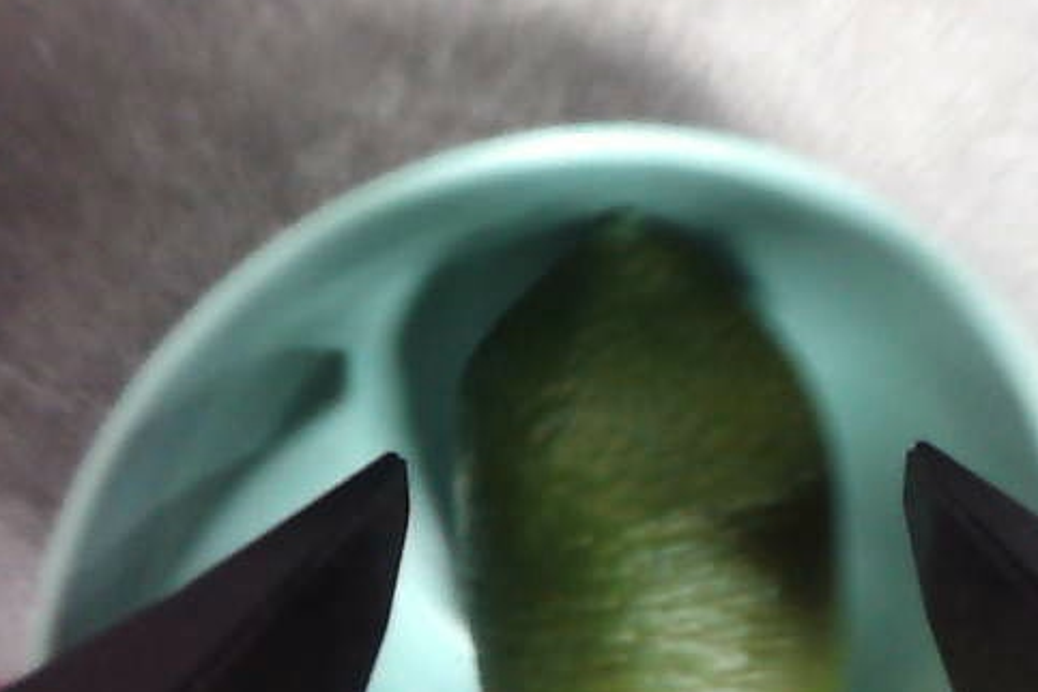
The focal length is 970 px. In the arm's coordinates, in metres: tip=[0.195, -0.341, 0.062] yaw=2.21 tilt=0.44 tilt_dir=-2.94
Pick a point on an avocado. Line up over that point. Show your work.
Avocado: at (645, 523)
Where the gripper would land: (668, 476)
Offset right in the picture ≈ -0.004 m
Offset up in the picture ≈ -0.004 m
Picture right, in the arm's axes = (cos(yaw), sin(yaw)) = (cos(2.21), sin(2.21)) = (-0.597, 0.803)
Picture up, in the arm's axes = (-sin(yaw), cos(yaw)) = (-0.803, -0.597)
Move = offset right × picture right + offset up × picture up = -0.004 × (-0.597, 0.803) + (-0.004) × (-0.803, -0.597) = (0.006, -0.001) m
New position = tip + move = (0.195, -0.341) + (0.006, -0.001) = (0.201, -0.342) m
Distance to move = √(0.006² + (-0.001)²) = 0.006 m
Lined up before the move (within 0.02 m)? 0.006 < 0.02, so yes
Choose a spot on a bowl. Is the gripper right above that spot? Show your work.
Bowl: at (925, 284)
Where the gripper would land: (668, 476)
Offset right in the picture ≈ 0.033 m
Offset up in the picture ≈ 0.024 m
Picture right, in the arm's axes = (cos(yaw), sin(yaw)) = (cos(2.21), sin(2.21)) = (-0.597, 0.803)
Picture up, in the arm's axes = (-sin(yaw), cos(yaw)) = (-0.803, -0.597)
Move = offset right × picture right + offset up × picture up = 0.033 × (-0.597, 0.803) + 0.024 × (-0.803, -0.597) = (-0.039, 0.012) m
New position = tip + move = (0.195, -0.341) + (-0.039, 0.012) = (0.156, -0.329) m
Distance to move = √((-0.039)² + 0.012²) = 0.041 m
Lined up (within 0.02 m)? 0.041 ≥ 0.02, so no
